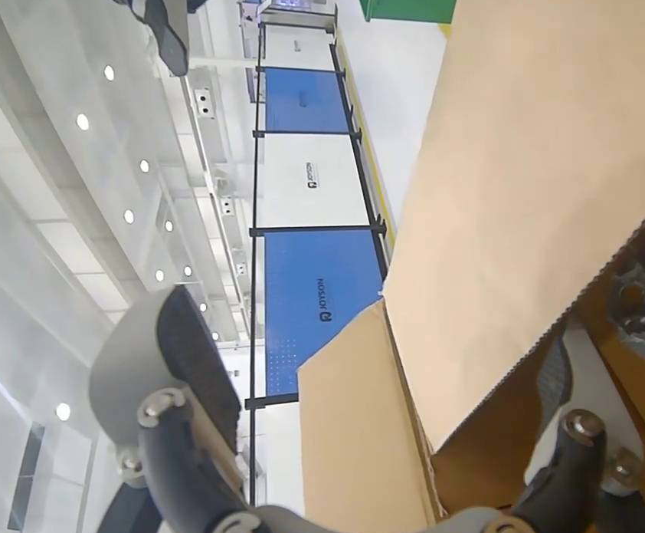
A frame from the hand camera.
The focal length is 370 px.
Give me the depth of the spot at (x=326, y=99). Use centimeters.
roughly 438.7 centimeters
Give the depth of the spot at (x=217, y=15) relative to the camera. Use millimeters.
roughly 7391 millimeters
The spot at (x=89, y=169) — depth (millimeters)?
roughly 8396 millimeters
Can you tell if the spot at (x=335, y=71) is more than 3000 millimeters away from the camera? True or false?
true
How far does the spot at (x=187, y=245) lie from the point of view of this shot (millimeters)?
roughly 10120 millimeters
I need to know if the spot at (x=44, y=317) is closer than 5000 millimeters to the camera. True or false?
false
